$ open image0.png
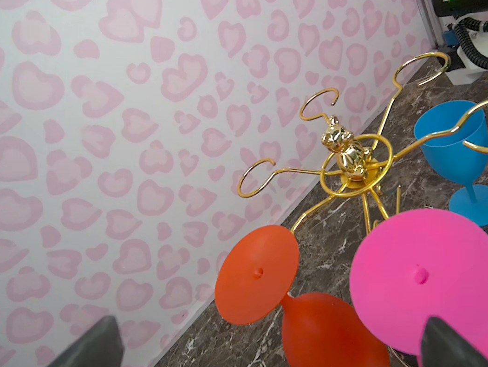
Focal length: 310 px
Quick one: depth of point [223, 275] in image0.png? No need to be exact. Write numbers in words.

ten inches

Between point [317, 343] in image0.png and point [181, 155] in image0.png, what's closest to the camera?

point [317, 343] in image0.png

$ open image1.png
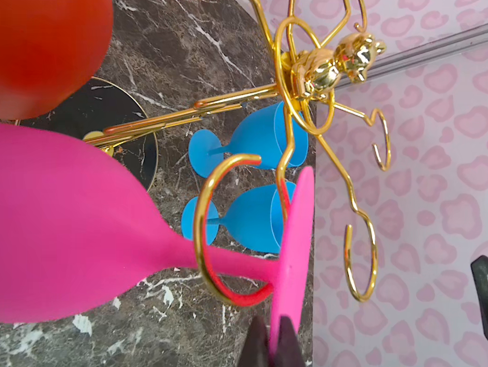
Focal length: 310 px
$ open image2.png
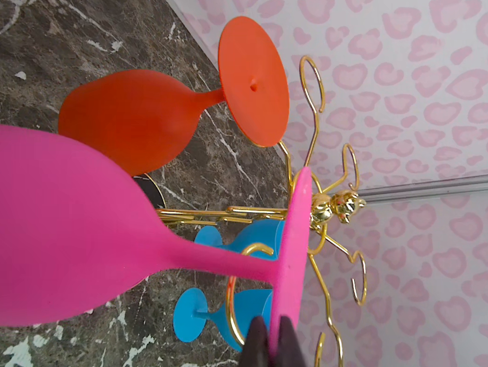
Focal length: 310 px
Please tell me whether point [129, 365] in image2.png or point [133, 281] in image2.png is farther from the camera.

point [129, 365] in image2.png

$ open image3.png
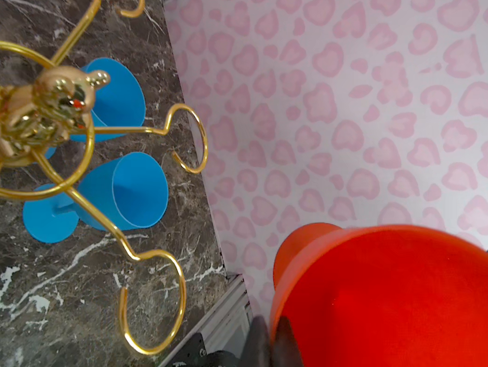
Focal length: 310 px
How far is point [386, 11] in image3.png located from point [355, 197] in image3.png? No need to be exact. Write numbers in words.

fifteen inches

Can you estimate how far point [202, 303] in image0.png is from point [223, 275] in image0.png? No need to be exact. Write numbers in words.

twenty inches

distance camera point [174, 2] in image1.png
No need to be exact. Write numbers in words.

nineteen inches

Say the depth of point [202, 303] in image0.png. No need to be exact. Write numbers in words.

twenty-nine inches

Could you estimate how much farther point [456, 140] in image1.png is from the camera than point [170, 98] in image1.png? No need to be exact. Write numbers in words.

eight inches

